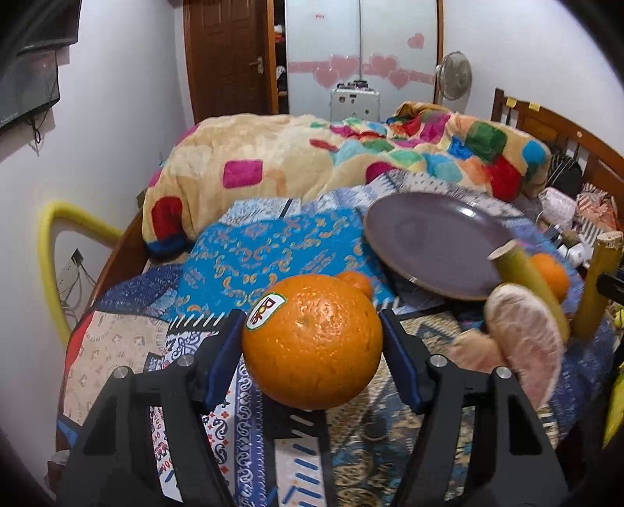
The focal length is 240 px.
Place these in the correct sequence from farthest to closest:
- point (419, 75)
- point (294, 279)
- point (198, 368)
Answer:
point (419, 75)
point (294, 279)
point (198, 368)

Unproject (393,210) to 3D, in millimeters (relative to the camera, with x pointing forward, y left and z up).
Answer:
(283, -99, 51)

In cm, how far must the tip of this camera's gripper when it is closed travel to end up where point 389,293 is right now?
9.7

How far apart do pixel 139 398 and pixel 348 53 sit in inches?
87.11

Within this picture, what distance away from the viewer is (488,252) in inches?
8.77

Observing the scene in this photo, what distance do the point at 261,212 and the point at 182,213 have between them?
254 mm

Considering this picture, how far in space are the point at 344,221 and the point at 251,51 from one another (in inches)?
99.94

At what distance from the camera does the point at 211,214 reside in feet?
1.606

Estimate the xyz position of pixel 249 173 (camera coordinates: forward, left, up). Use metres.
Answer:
(0.488, 0.138, 0.169)

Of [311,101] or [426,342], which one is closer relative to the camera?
[426,342]

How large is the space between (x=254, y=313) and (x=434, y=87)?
248.2cm

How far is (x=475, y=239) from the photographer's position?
24.5 centimetres

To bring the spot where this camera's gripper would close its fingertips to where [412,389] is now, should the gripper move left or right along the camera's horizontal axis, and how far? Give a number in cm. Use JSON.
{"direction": "right", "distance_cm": 3.3}

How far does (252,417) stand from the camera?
123 mm

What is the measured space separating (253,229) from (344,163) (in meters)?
0.281

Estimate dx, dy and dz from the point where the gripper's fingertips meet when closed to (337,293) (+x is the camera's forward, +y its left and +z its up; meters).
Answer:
(-0.032, -0.011, 0.017)

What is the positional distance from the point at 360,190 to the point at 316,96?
5.606ft

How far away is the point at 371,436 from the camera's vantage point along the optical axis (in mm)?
110

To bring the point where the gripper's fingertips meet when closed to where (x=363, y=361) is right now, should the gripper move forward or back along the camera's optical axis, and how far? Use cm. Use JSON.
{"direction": "back", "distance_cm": 4.6}

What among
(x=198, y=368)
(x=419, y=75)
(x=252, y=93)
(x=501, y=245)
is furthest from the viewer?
(x=252, y=93)

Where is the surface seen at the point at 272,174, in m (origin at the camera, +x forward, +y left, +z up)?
(0.484, 0.086, 0.162)

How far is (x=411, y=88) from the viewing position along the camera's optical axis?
1653mm

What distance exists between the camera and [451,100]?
142.4cm

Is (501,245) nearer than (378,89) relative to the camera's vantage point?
Yes

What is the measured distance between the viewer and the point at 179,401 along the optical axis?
0.169 ft

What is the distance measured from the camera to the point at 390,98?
5.636 ft

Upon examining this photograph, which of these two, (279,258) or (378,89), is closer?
(279,258)
